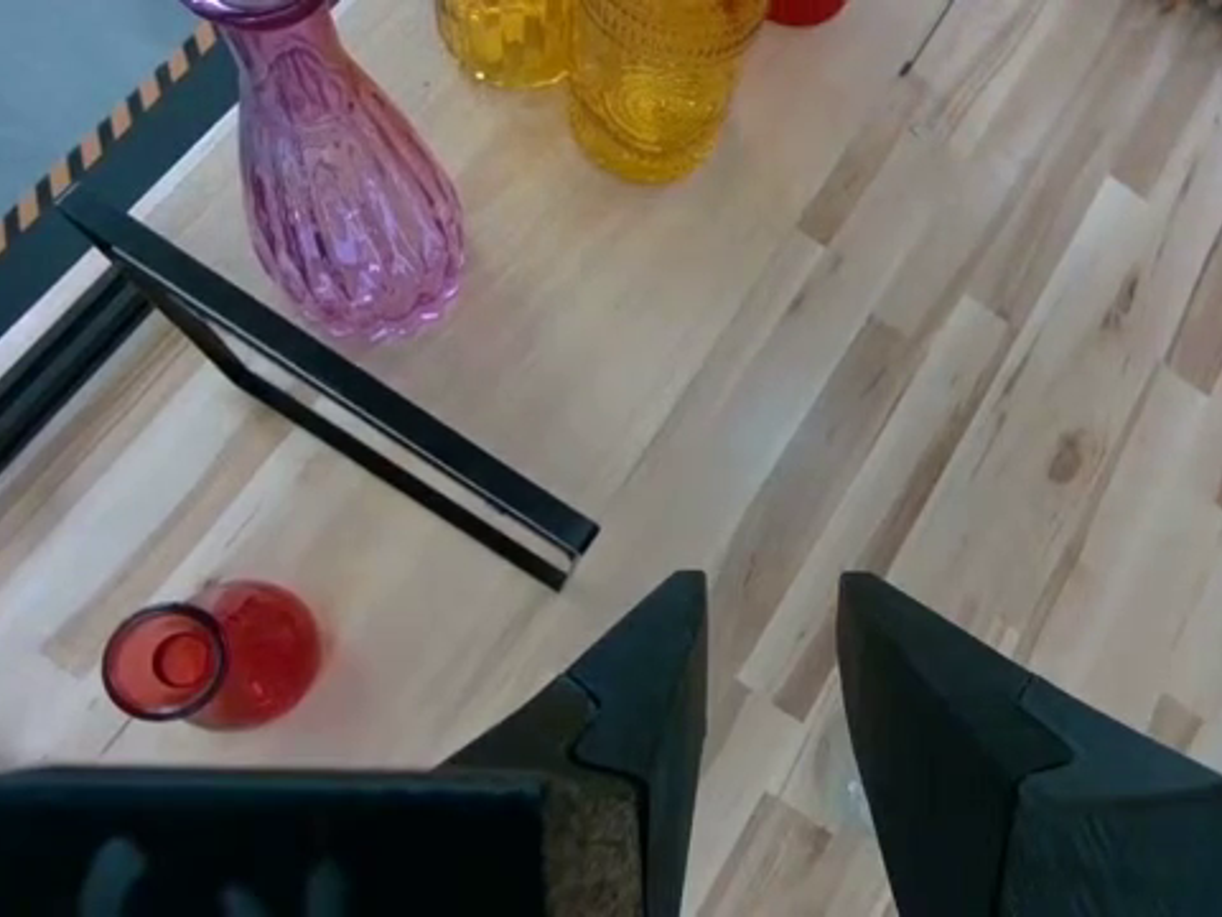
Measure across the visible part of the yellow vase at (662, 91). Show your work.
True size ≈ 6.0 cm
Opposite edges: (571, 91), (731, 91)
Apparent size = 731 - 571 = 160 px
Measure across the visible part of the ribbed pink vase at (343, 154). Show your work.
True size ≈ 4.8 cm
Opposite edges: (244, 183), (412, 134)
Apparent size = √((412 - 244)² + (183 - 134)²) = 175 px
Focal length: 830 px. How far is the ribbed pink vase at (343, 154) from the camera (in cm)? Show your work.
Distance = focal length × true size / apparent size = 830 × 4.8 / 175 = 22.8 cm
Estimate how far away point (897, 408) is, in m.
0.50
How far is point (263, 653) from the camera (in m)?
0.34
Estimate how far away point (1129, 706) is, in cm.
48.4
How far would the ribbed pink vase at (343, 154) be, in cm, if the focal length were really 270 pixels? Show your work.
Distance = focal length × true size / apparent size = 270 × 4.8 / 175 = 7.4 cm
